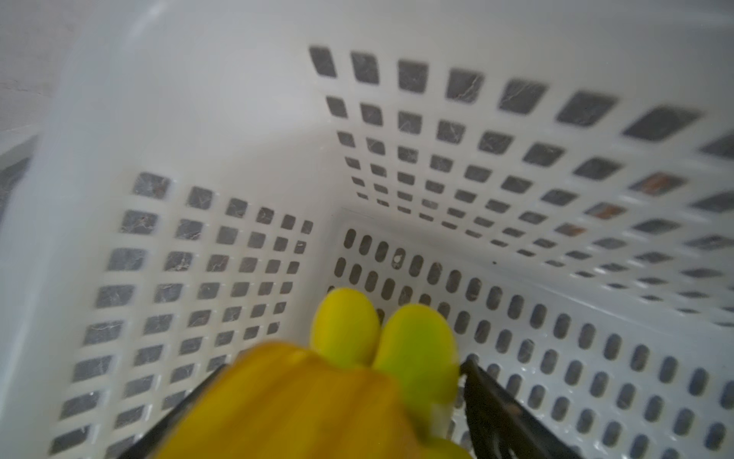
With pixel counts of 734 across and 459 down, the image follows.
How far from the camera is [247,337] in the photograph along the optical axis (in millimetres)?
129

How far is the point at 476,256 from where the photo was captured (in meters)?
0.12

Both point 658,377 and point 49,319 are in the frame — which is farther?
point 658,377

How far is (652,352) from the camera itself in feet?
0.34

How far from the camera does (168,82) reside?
0.184 feet

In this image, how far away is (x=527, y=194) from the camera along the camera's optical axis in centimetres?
7.1

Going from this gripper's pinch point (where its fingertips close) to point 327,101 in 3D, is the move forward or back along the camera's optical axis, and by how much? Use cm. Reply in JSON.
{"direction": "back", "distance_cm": 3.2}

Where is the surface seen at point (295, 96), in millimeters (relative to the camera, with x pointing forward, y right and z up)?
(63, -14, 31)

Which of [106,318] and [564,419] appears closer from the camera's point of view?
[106,318]

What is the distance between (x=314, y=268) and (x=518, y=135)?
112 millimetres

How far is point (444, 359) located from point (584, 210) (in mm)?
58

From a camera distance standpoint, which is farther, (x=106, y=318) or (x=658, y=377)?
(x=658, y=377)

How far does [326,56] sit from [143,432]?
0.14m

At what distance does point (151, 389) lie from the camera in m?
0.10

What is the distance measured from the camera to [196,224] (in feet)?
0.27

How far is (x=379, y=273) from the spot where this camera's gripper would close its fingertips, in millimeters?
52

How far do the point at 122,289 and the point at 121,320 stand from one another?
0.036 feet

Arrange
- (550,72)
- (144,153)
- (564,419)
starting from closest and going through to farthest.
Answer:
(550,72)
(144,153)
(564,419)

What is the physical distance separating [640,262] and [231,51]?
0.12 metres

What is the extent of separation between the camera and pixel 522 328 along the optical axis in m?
0.12

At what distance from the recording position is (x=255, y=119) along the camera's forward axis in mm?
68

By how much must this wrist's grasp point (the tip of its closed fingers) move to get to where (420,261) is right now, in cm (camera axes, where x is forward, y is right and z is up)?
(3.6, 3.3, 3.6)

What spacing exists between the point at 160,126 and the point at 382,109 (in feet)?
0.17

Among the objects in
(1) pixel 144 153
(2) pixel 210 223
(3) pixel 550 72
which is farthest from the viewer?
(2) pixel 210 223

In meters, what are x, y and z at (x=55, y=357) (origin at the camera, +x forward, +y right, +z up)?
(0.069, -0.080, -0.032)

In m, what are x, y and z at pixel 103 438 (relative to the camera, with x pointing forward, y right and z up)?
(0.088, -0.086, -0.067)

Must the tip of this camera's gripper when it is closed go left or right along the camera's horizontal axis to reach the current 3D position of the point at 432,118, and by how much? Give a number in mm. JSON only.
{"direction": "right", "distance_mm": 17}
